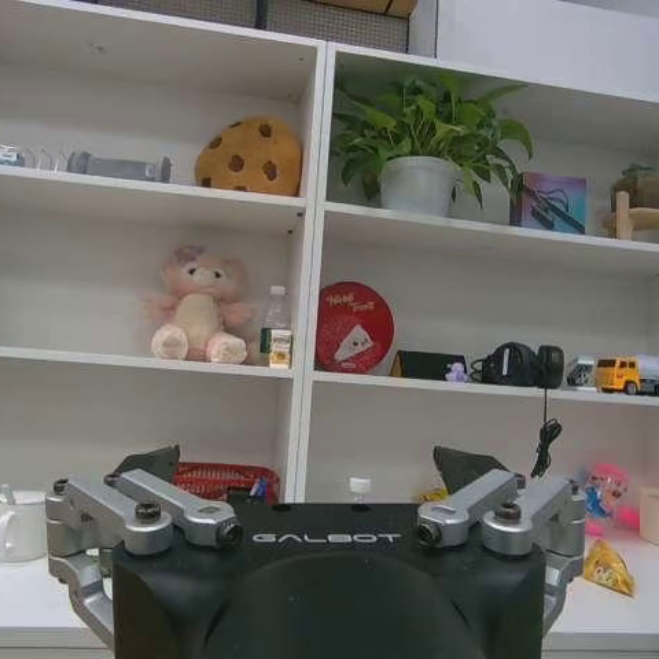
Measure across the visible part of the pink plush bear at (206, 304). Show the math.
Real size: about 22.6 cm
Endpoints: (149, 301), (253, 308)
Size in pixels = sqrt((253 - 149)^2 + (308 - 301)^2) = 104 px
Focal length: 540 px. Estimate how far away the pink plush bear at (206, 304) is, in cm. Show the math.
Depth = focal length * real size / size in pixels = 540 * 22.6 / 104 = 117.3 cm
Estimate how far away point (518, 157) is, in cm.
140.6
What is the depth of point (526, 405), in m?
1.382
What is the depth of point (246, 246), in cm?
130.7
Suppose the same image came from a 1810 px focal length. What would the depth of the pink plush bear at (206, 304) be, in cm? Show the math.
Depth = focal length * real size / size in pixels = 1810 * 22.6 / 104 = 393.3 cm
